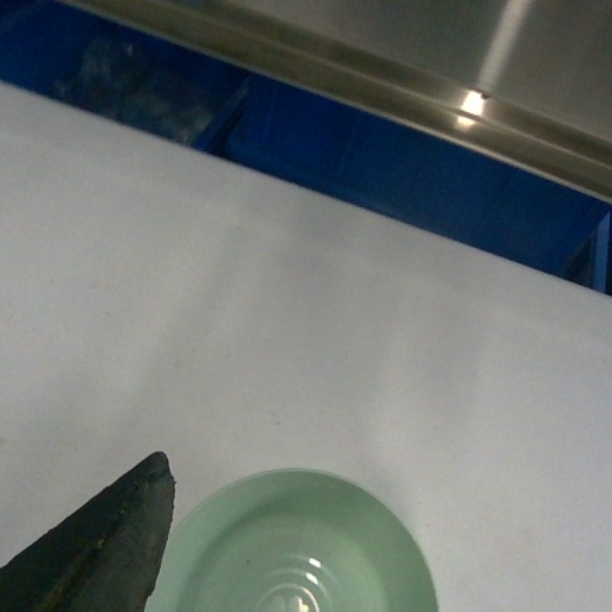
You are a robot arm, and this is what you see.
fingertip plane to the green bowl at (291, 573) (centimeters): 9.5
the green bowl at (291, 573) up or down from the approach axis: down
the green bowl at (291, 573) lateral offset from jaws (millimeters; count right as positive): -41
